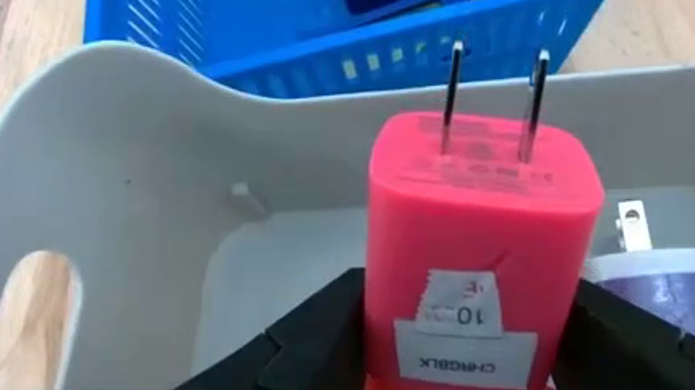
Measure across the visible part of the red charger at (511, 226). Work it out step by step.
Actual size ≈ 3.1 cm
Edges: (368, 210), (590, 235)
Size in pixels = √((590 - 368)² + (235 - 210)²) = 223 px
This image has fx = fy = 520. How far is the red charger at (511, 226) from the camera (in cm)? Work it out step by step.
Depth = focal length × actual size / size in pixels = 520 × 3.1 / 223 = 7.2 cm
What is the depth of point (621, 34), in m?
0.189
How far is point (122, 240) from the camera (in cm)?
13.2
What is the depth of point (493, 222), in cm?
7.0
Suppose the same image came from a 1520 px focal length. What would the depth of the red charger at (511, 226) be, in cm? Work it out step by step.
Depth = focal length × actual size / size in pixels = 1520 × 3.1 / 223 = 21.1 cm
